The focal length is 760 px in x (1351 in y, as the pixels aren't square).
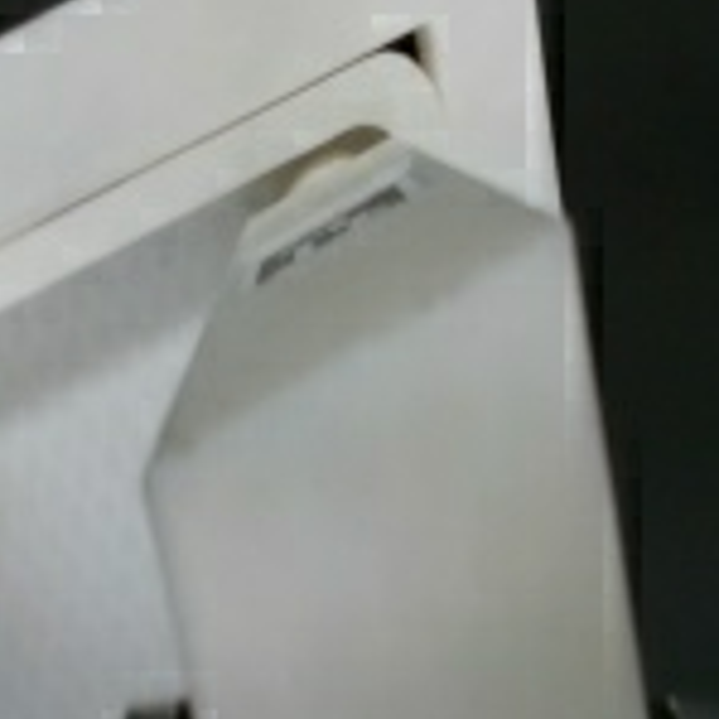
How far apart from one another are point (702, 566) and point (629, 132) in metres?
0.067

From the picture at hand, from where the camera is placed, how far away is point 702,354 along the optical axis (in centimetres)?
19.0

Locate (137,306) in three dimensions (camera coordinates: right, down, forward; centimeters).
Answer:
(-5.2, -0.7, 17.9)

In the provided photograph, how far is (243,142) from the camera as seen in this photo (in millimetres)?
150

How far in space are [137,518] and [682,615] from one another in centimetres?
13.9

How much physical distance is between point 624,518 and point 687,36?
6.8 cm

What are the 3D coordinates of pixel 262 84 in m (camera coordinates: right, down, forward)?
(-0.019, -0.030, 0.149)

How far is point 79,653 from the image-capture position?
18.8 cm

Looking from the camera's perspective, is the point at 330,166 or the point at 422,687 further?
the point at 330,166

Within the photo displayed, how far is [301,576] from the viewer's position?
0.244 feet

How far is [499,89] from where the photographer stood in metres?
0.151

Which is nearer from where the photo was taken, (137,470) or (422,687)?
(422,687)

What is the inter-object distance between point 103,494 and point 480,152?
10.0 centimetres

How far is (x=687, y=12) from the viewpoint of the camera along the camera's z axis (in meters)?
0.180

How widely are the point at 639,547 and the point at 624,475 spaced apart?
0.012 metres

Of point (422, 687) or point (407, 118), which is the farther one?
point (407, 118)

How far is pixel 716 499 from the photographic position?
194 millimetres

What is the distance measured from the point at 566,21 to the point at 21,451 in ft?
0.460

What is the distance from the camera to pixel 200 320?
0.180 meters

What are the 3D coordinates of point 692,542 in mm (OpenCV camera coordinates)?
(86, 27, 195)

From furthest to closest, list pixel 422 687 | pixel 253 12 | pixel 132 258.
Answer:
pixel 132 258 → pixel 253 12 → pixel 422 687

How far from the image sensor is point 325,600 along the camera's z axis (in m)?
0.075

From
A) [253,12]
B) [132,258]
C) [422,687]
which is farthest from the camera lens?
[132,258]
